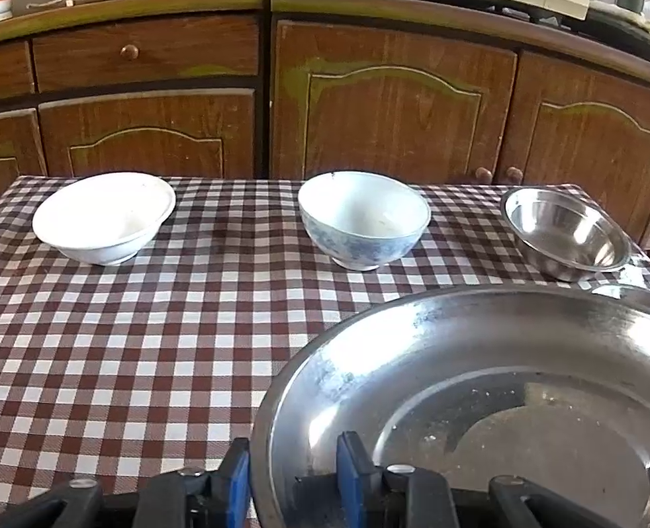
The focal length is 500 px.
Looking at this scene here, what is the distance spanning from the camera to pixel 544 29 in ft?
2.158

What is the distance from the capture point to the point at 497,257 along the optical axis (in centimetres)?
54.6

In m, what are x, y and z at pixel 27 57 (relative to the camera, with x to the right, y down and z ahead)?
(-0.466, -0.354, 0.643)

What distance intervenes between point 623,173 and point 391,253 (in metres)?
0.623

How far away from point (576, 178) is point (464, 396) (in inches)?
29.49

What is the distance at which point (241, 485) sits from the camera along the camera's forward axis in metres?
0.110

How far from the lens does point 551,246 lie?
1.859ft

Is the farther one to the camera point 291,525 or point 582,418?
point 582,418

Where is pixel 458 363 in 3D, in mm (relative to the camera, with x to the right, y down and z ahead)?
(59, 42, 207)

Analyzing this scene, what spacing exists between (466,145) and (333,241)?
429mm

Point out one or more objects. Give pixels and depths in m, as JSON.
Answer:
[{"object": "large steel plate", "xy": [531, 415], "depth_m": 0.189}, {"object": "white bowl", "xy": [104, 216], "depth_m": 0.506}, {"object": "checked tablecloth", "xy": [68, 362], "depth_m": 0.360}, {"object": "steel bowl", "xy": [568, 233], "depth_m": 0.572}, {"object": "blue-patterned bowl", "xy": [363, 220], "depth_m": 0.534}]

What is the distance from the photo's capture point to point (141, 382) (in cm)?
35.2

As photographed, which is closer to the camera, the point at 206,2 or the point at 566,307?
the point at 566,307

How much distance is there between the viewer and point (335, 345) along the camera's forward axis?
18.8cm

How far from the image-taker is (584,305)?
0.210 metres

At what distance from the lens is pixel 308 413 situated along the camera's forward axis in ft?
0.551

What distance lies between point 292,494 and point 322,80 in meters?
0.667

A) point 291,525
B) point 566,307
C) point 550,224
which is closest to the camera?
point 291,525
